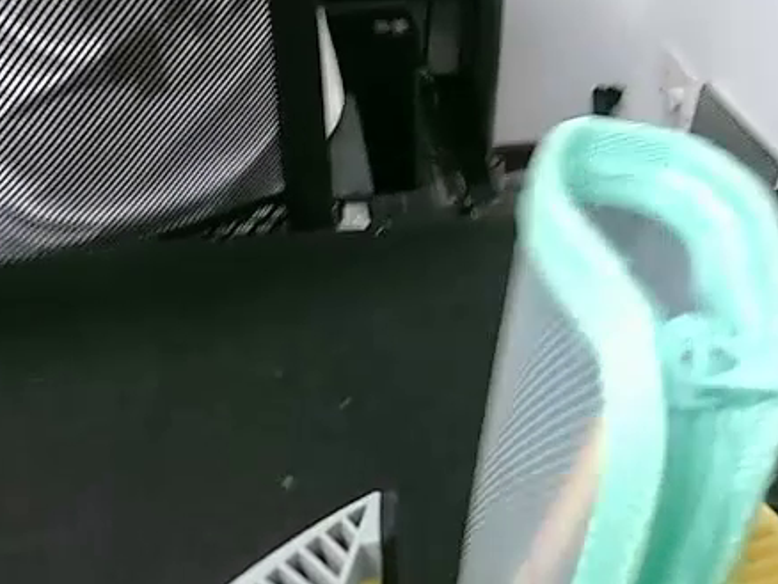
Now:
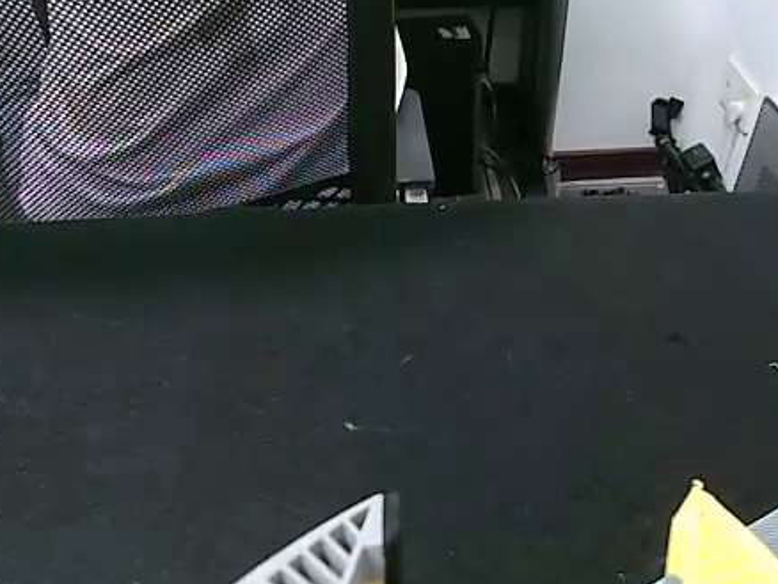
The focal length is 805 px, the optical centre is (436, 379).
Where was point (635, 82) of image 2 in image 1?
[574, 71]
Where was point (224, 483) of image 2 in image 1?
[156, 554]
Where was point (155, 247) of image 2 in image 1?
[74, 294]
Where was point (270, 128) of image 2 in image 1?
[197, 159]
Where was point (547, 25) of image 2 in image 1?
[484, 20]
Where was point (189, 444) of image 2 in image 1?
[116, 513]
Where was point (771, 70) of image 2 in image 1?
[707, 57]
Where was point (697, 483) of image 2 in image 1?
hidden
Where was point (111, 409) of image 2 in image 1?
[31, 478]
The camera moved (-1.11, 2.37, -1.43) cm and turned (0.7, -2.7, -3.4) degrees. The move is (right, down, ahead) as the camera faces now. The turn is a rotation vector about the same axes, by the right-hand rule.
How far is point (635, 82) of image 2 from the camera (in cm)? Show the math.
Same point in image 1: (574, 71)
Lens distortion: small
Without the rotation = (574, 71) rotated by (-0.7, 2.7, 3.4) degrees = (631, 89)
Parallax in y = 89 - 82 = 7 px, too small to triangulate
Depth by eye ~ 176.1 cm
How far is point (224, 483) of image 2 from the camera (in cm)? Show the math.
Same point in image 1: (156, 554)
Lens distortion: small
Without the rotation = (156, 554) rotated by (-0.7, 2.7, 3.4) degrees = (187, 546)
Parallax in y = 546 - 483 = 63 px
Pixels from centre = 546 - 379 = 167 px
Depth = (focal length * move down - pixels from centre * move ahead) / parallax = (805 * 2.37 - 167 * (-1.43)) / 63 = (1907.85 - (-238.81)) / 63 = 2146.66 / 63 = 34.1 cm
